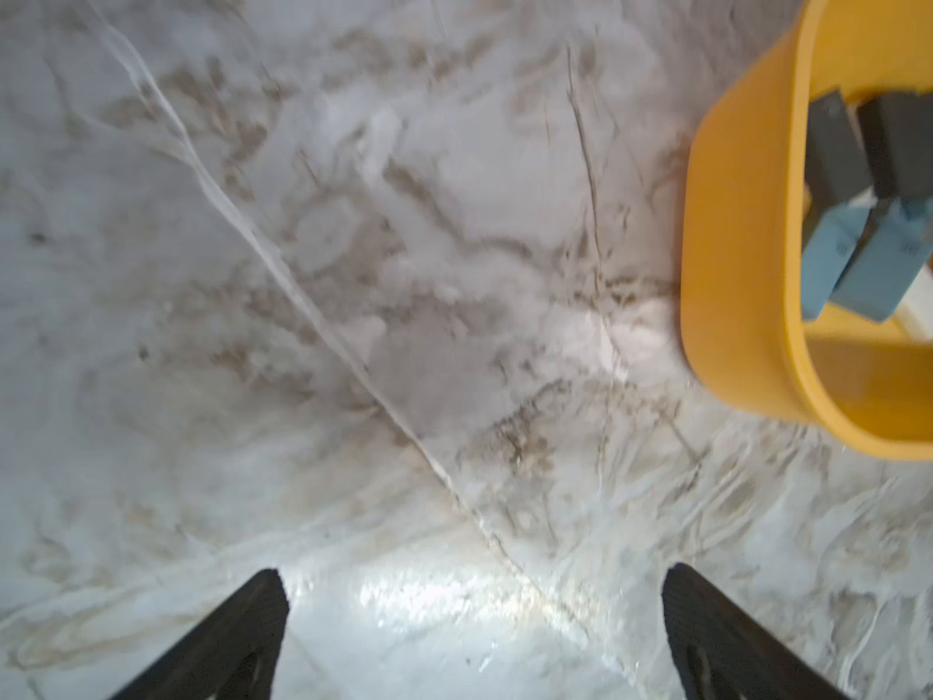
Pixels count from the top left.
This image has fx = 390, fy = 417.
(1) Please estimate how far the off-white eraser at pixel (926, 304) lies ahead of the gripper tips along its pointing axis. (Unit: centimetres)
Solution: 13.4 cm
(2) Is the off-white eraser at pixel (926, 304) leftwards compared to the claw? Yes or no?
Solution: No
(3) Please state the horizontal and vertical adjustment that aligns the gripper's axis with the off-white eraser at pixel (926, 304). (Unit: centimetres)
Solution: Right: 23.6 cm, up: 2.2 cm
